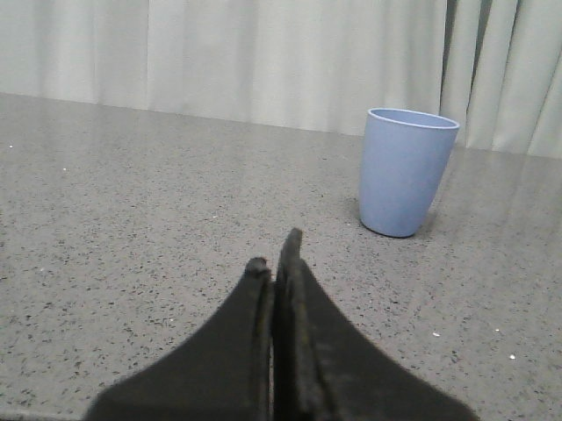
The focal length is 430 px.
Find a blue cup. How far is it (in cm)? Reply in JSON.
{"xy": [405, 171], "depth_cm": 36.0}
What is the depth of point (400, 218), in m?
0.383
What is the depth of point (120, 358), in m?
0.219
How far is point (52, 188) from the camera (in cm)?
40.6
